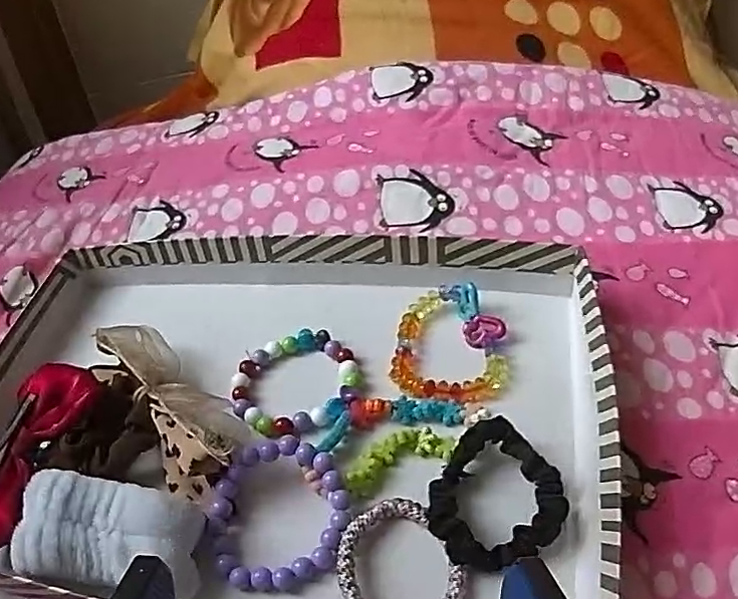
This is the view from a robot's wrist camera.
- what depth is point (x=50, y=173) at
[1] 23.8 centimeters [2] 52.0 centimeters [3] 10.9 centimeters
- [2]
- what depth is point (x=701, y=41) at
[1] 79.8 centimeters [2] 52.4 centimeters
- [2]
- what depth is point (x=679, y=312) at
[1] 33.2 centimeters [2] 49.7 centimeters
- [1]
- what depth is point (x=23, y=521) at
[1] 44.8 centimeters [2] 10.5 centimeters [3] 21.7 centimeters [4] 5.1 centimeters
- [3]
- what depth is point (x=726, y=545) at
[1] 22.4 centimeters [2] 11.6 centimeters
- [1]
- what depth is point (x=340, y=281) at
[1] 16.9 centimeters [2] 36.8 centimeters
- [2]
